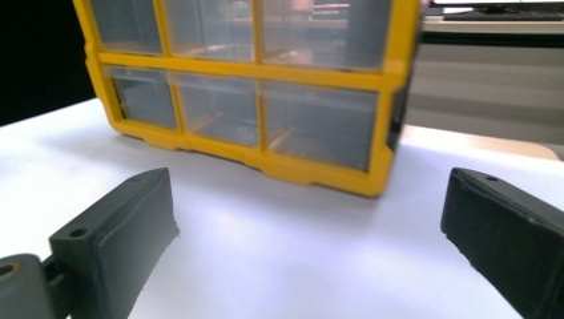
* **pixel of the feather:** can't see any feather
